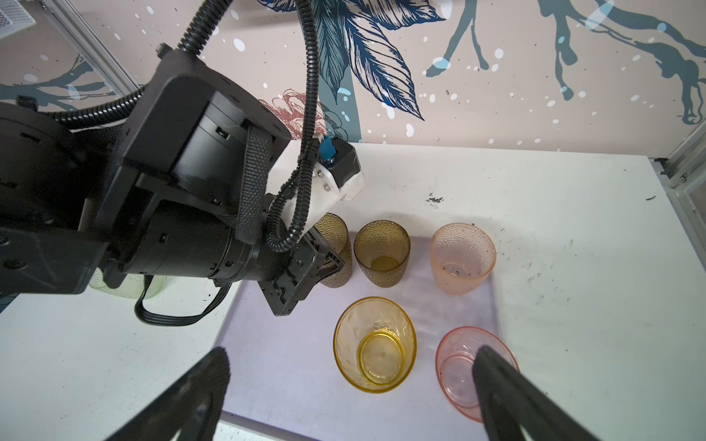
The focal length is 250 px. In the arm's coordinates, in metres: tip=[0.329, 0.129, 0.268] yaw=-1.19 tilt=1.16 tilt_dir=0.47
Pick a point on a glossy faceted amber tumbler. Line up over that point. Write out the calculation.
Glossy faceted amber tumbler: at (373, 336)
Spot straight below the gripper: (390, 408)
Error right in the picture: about -0.014 m
Error up in the picture: about 0.072 m
Picture right, in the arm's axes = (cos(yaw), sin(yaw)) = (cos(-1.19), sin(-1.19)) = (0.372, -0.928)
Picture up, in the arm's axes = (-sin(yaw), cos(yaw)) = (0.928, 0.372)
Move = error right * picture right + error up * picture up = -0.014 * (0.372, -0.928) + 0.072 * (0.928, 0.372) = (0.062, 0.040) m
Goal = tip + move = (0.329, 0.129) + (0.062, 0.040) = (0.391, 0.169) m
Distance to move = sqrt(0.062^2 + 0.040^2) = 0.074 m
Already lined up (within 0.02 m)? 0.074 >= 0.02, so no
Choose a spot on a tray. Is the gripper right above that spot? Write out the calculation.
Tray: at (290, 397)
Spot straight below the gripper: (390, 408)
Error right in the picture: about -0.123 m
Error up in the picture: about 0.013 m
Picture right, in the arm's axes = (cos(yaw), sin(yaw)) = (cos(-1.19), sin(-1.19)) = (0.372, -0.928)
Picture up, in the arm's axes = (-sin(yaw), cos(yaw)) = (0.928, 0.372)
Move = error right * picture right + error up * picture up = -0.123 * (0.372, -0.928) + 0.013 * (0.928, 0.372) = (-0.034, 0.119) m
Goal = tip + move = (0.329, 0.129) + (-0.034, 0.119) = (0.295, 0.248) m
Distance to move = sqrt((-0.034)^2 + 0.119^2) = 0.124 m
Lined up (within 0.02 m)? 0.124 >= 0.02, so no
